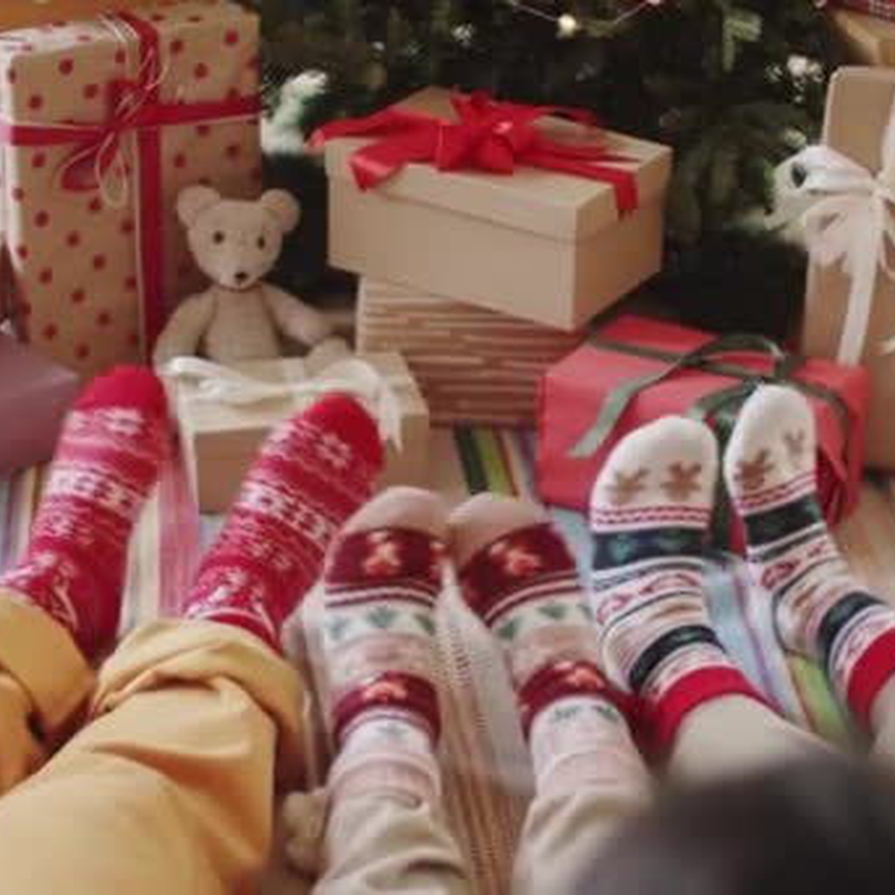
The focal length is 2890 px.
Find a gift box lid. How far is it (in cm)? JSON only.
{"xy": [519, 187], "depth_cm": 248.9}
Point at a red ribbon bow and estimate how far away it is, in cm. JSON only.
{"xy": [480, 145], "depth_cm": 252.1}
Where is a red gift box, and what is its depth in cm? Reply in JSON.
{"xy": [686, 388], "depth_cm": 243.7}
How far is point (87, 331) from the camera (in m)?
2.658
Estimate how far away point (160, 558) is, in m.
2.404
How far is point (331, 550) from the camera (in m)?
2.241
